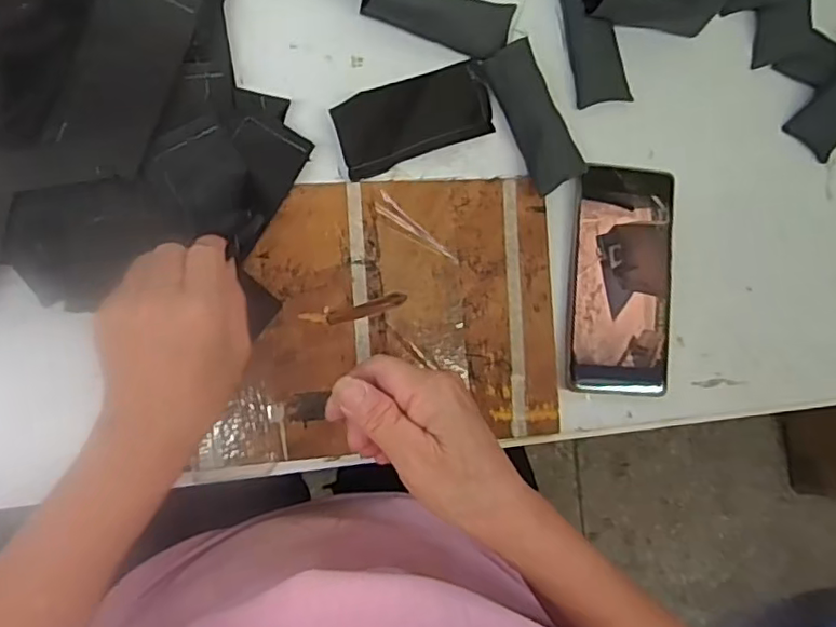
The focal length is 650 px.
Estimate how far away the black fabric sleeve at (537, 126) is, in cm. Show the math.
Opposite edges: (500, 48), (567, 181)
Actual size across the line of sight ≈ 10.3 cm
Size in the image = √((567 − 500)² + (181 − 48)²) = 149 px
Distance from the camera = focal length × actual size / size in the image = 650 × 10.3 / 149 = 44.9 cm
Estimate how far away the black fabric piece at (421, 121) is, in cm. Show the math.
Opposite edges: (338, 142), (488, 93)
Actual size across the line of sight ≈ 10.7 cm
Size in the image = √((488 − 338)² + (142 − 93)²) = 158 px
Distance from the camera = focal length × actual size / size in the image = 650 × 10.7 / 158 = 44.0 cm
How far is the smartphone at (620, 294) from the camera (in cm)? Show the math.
Opposite edges: (626, 168), (615, 393)
Actual size across the line of sight ≈ 15.9 cm
Size in the image = √((626 − 615)² + (393 − 168)²) = 225 px
Distance from the camera = focal length × actual size / size in the image = 650 × 15.9 / 225 = 45.9 cm
